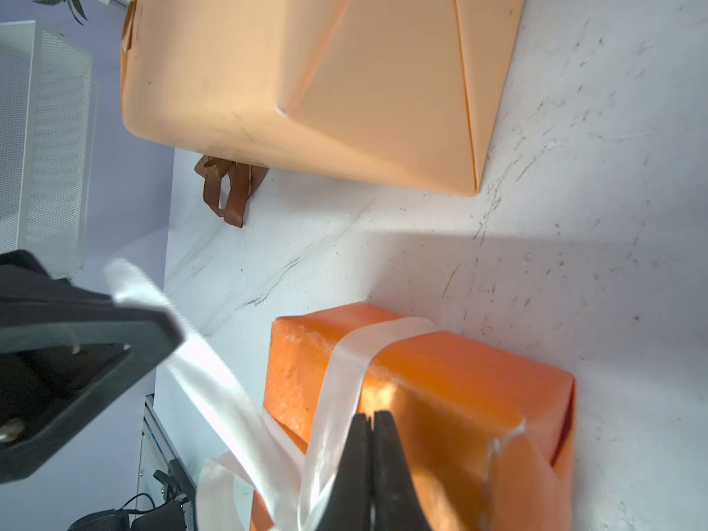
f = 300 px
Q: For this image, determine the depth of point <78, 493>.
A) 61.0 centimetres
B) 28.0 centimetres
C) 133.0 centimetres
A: A)
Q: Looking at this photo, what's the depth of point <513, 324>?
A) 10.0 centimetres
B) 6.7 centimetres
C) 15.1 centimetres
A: C)
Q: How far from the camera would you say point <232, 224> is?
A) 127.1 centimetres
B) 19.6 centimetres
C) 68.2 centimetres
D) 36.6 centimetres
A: D)
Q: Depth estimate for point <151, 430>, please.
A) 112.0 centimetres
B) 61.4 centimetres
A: B)
